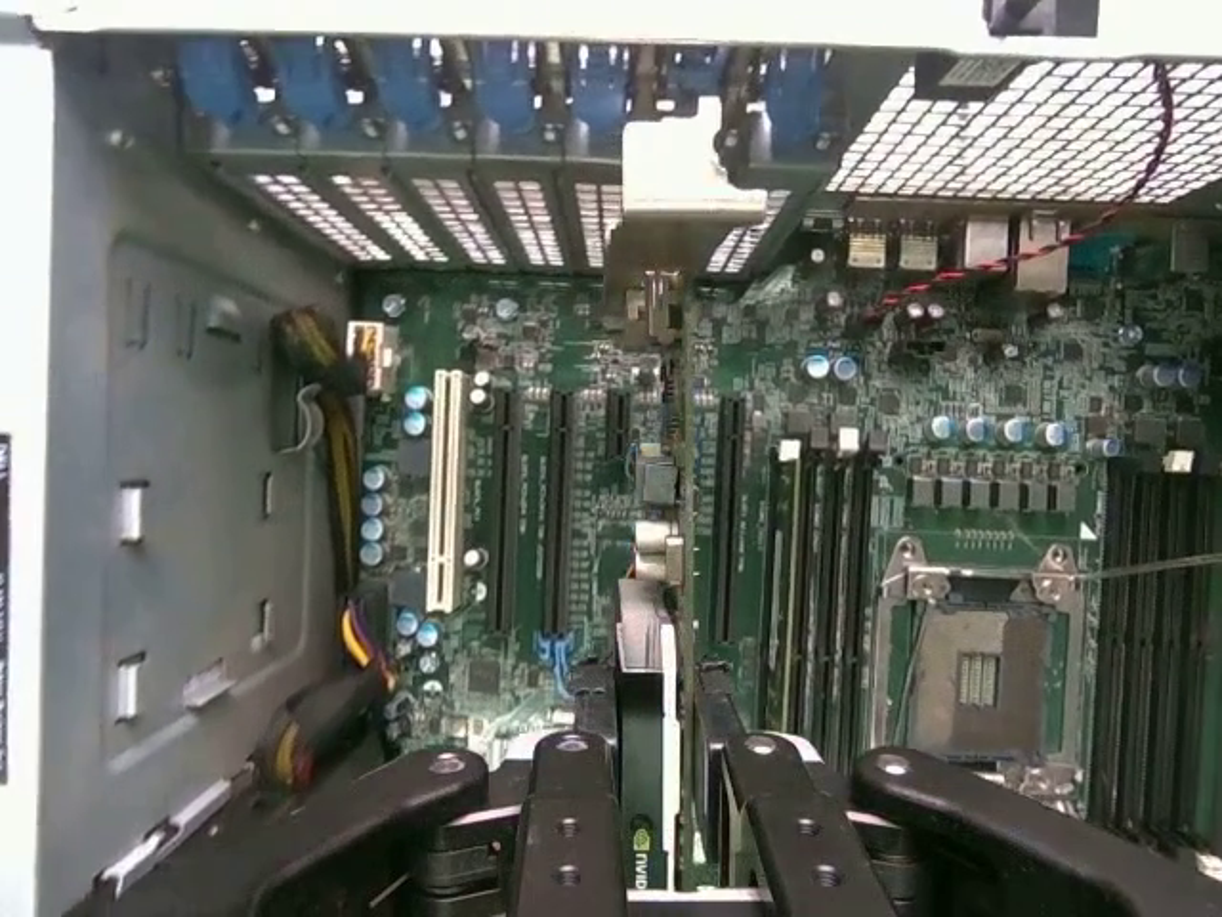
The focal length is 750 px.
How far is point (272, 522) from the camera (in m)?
0.226
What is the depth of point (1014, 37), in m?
0.126
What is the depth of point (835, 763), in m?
0.275
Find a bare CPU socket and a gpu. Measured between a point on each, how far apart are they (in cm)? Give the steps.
Bare CPU socket: at (974, 669), depth ≈ 27.4 cm
Gpu: at (650, 631), depth ≈ 14.6 cm
Difference in the image plane ≈ 13.3 cm
Depth difference = 27.4 - 14.6 = 12.8 cm
Distance = sqrt(difference in the image plane^2 + depth difference^2) = sqrt(13.3^2 + 12.8^2) = 18.5 cm
